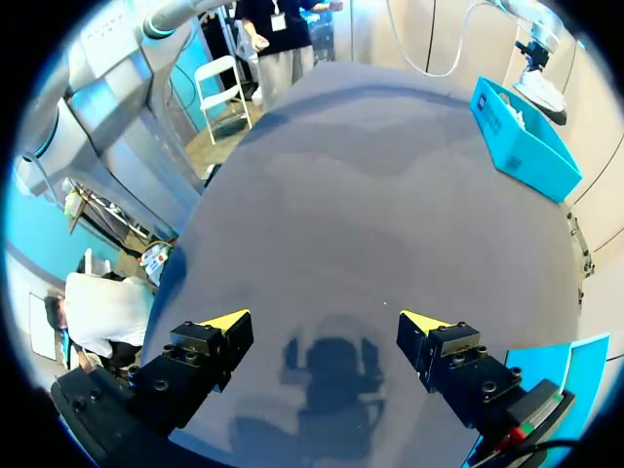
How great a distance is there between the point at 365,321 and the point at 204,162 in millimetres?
1990

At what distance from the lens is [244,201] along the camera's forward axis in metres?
0.36

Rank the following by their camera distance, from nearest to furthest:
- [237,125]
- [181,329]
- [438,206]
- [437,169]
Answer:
1. [181,329]
2. [438,206]
3. [437,169]
4. [237,125]

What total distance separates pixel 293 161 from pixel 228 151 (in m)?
1.61

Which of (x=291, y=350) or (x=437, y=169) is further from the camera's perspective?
(x=437, y=169)

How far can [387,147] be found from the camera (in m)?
0.39

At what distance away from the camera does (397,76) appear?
587 mm

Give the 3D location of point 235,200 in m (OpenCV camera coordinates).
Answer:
(-0.176, -0.076, 0.365)

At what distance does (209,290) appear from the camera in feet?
0.96

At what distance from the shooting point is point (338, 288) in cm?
28.1

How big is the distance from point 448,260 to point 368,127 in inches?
13.68

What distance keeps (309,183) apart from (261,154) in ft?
0.50

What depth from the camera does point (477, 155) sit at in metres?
0.38

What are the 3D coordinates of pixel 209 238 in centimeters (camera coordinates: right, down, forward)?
(-21.5, -0.3, 33.4)

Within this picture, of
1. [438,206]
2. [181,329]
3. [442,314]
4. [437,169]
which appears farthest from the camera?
[437,169]

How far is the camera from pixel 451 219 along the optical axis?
31.0 centimetres

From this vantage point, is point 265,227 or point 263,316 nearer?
point 263,316

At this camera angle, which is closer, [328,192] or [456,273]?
[456,273]

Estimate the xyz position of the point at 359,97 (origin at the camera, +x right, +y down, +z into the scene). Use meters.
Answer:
(0.099, -0.422, 0.500)

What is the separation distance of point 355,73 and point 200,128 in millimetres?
2192

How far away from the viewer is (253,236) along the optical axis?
327mm

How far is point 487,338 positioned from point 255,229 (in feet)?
1.39

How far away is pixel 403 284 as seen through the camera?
27.4 centimetres
